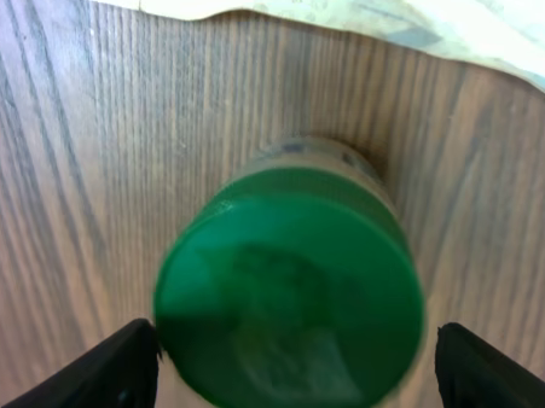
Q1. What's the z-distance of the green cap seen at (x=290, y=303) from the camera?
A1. around 8.4 centimeters

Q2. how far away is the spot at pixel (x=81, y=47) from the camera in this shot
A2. around 16.8 centimeters

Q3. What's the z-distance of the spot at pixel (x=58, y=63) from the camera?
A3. around 17.1 centimeters

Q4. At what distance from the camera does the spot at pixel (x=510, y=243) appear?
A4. around 16.3 centimeters

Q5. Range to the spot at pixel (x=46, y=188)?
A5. around 19.1 centimeters

